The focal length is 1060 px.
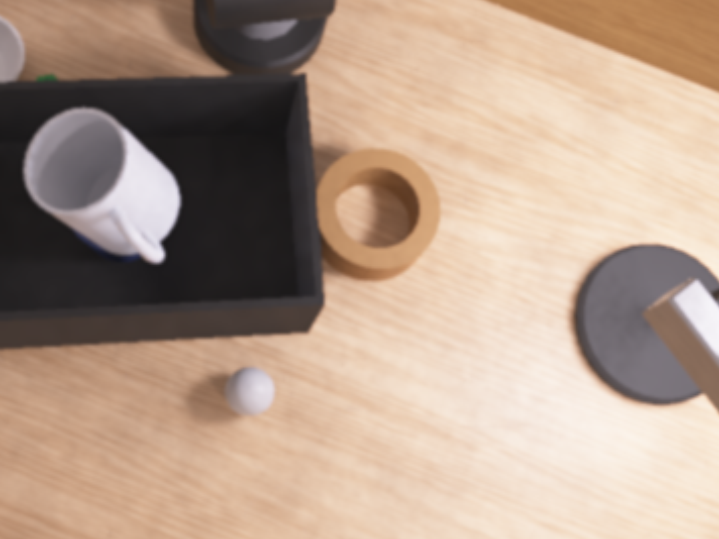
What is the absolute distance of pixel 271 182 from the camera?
3.254ft

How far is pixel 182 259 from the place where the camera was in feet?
3.15

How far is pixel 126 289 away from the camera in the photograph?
3.099 feet

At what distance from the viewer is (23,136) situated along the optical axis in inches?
37.42

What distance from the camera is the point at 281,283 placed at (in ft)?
3.18

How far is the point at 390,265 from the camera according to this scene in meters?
0.94

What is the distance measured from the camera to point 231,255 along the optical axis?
3.176ft

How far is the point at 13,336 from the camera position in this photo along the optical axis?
864mm

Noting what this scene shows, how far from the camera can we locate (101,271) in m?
0.94
